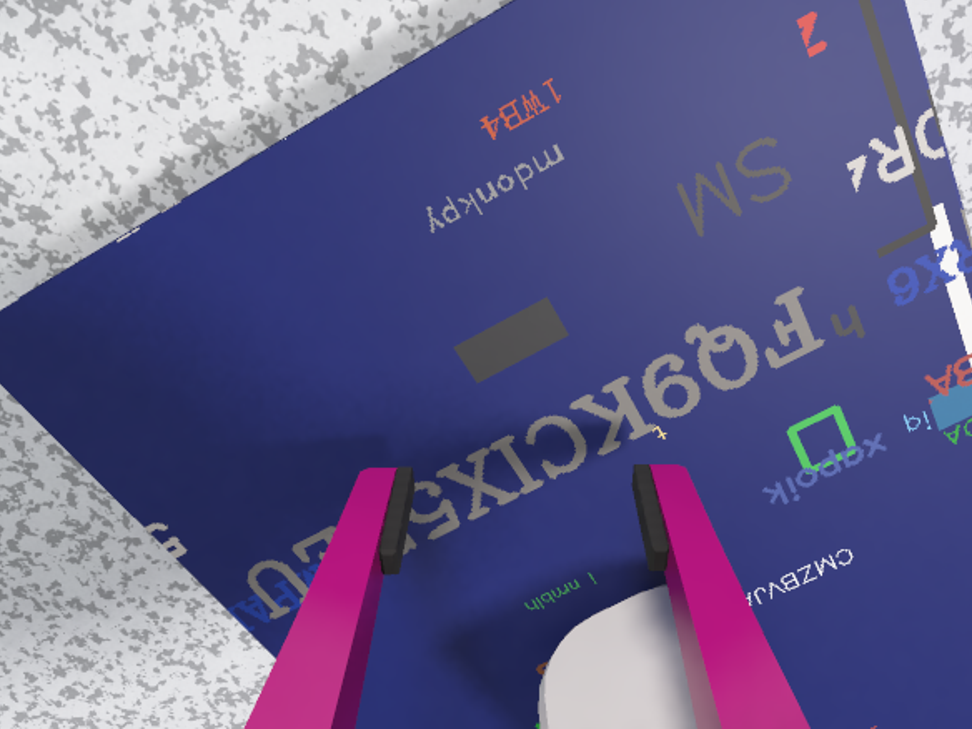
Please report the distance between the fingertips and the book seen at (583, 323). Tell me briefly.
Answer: 2.5 cm from the fingertips.
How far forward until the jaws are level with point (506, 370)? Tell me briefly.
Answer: 1.1 cm or so.
